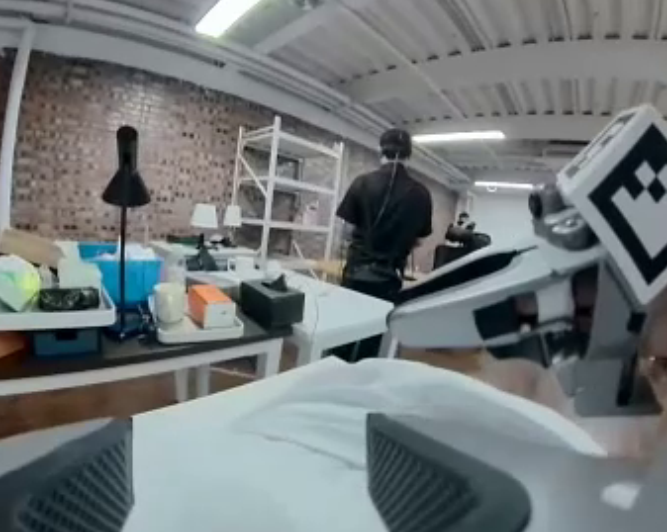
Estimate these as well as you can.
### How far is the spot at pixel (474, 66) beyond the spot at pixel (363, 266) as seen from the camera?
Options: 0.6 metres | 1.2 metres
1.2 metres

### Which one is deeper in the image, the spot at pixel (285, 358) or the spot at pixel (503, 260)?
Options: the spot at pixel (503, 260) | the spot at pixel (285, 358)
the spot at pixel (285, 358)

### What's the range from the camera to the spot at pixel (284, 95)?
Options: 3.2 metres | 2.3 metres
3.2 metres

